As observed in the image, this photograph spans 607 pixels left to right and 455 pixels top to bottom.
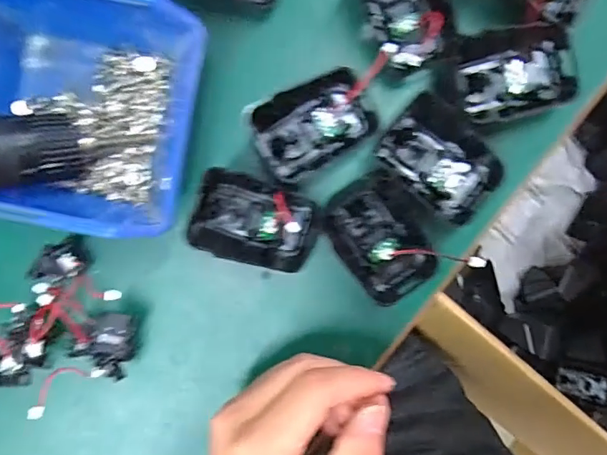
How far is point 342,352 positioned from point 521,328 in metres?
0.39

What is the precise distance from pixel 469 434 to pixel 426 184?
24.4 centimetres

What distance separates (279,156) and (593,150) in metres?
0.54

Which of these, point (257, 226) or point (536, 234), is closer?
point (257, 226)

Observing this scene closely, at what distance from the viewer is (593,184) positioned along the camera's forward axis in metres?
0.65

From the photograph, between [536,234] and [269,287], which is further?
[536,234]

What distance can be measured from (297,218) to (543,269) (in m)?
0.49

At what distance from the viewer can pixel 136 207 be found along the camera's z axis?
0.880 ft

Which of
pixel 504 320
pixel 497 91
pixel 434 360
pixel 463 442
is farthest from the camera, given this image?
pixel 504 320

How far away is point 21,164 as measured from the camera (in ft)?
0.73

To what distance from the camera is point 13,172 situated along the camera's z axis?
0.725ft

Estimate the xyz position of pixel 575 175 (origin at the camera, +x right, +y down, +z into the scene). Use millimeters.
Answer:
(362, -69, 643)

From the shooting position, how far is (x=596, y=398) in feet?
1.92

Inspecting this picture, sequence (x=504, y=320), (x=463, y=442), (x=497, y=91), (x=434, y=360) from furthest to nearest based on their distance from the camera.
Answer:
(x=504, y=320)
(x=434, y=360)
(x=463, y=442)
(x=497, y=91)

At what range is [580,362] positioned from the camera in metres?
0.58

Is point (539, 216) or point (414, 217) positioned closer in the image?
point (414, 217)

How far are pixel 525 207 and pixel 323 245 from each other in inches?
18.57

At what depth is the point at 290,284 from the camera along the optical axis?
283 mm

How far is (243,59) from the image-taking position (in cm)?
28.0

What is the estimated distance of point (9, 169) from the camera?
219 mm

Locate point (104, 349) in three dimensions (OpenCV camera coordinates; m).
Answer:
(-0.109, 0.067, 0.265)

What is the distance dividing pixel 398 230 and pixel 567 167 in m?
0.48

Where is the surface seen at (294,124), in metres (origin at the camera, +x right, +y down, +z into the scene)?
(-0.005, -0.058, 0.269)
